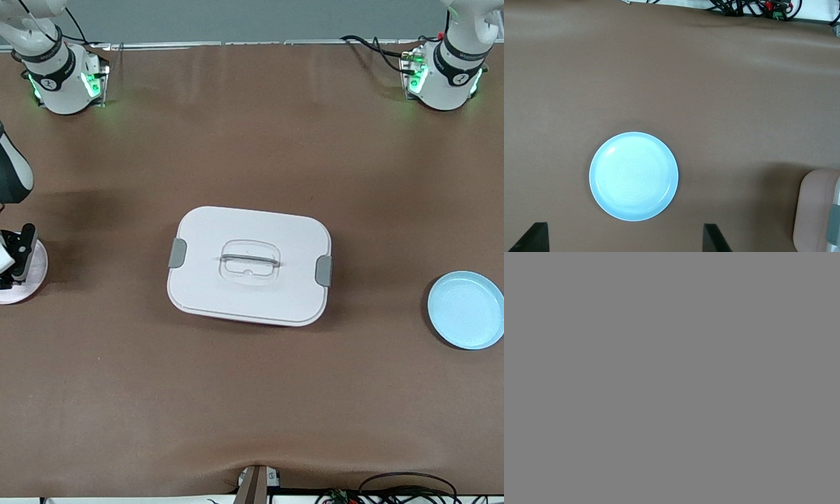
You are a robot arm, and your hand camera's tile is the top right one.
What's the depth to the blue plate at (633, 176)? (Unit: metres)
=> Estimated at 0.560 m.
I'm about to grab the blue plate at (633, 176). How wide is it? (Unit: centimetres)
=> Around 18.7 cm, I'd say.
